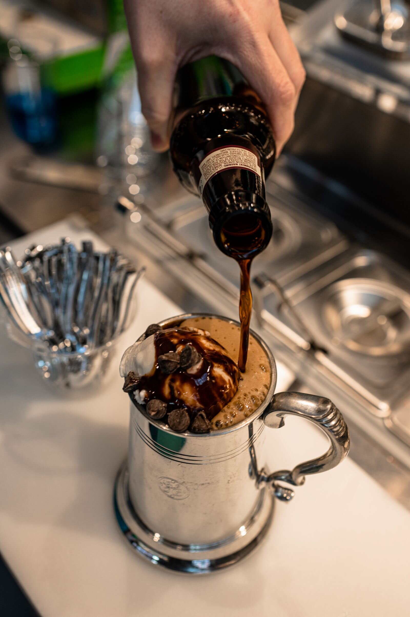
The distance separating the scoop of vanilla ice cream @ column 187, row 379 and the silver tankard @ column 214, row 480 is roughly 6.7 cm.
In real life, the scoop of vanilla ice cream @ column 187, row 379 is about 6.3 cm long.
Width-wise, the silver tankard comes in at 14.2 cm.
